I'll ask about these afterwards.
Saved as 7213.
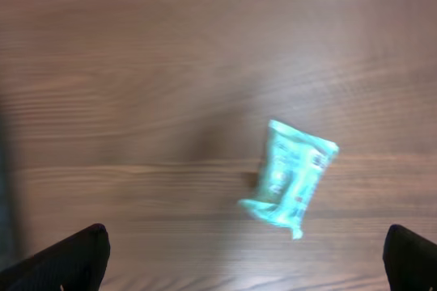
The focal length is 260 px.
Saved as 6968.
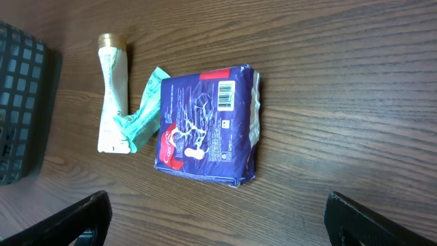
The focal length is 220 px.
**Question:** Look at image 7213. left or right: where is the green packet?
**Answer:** right

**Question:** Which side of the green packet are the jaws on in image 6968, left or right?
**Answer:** right

